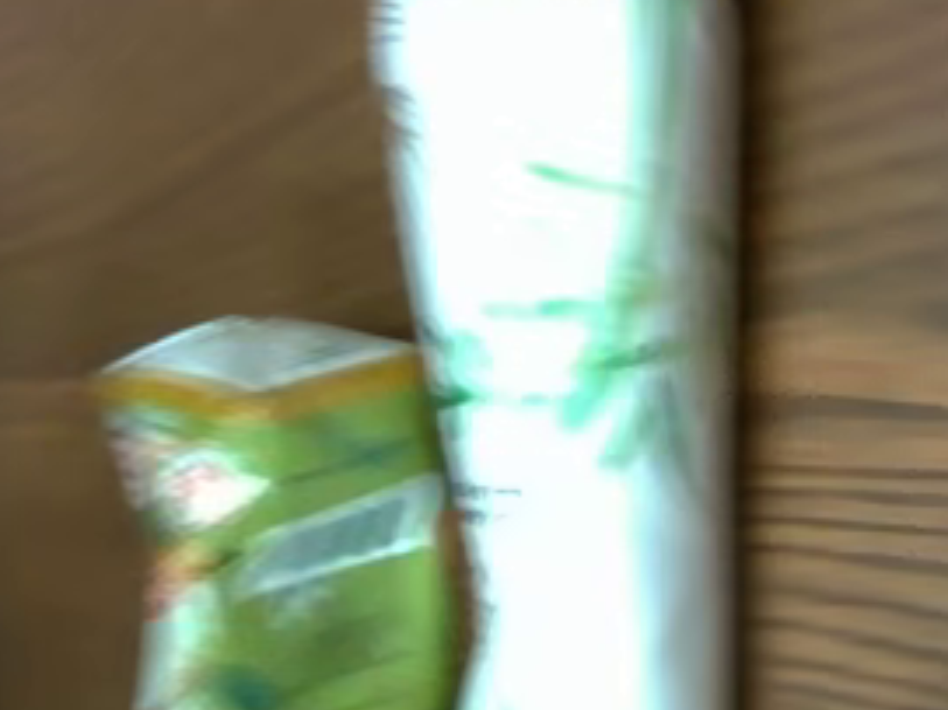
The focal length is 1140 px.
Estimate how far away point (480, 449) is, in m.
0.168
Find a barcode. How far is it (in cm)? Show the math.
Position in the image: (369, 529)
Edges: (244, 574), (438, 506)
Size in the image = √((438 − 244)² + (574 − 506)²) = 206 px
Real size ≈ 4.0 cm
Distance = focal length × real size ÷ size in the image = 1140 × 4.0 ÷ 206 = 22.1 cm
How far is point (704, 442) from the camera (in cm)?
17.1
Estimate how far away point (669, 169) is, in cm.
16.1
